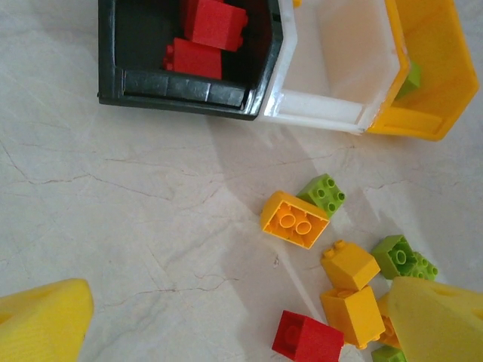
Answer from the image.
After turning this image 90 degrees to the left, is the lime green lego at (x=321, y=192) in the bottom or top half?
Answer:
top
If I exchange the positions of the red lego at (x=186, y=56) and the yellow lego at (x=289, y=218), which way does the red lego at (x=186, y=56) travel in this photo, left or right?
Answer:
right
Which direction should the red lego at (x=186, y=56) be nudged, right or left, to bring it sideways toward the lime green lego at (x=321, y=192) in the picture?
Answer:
right
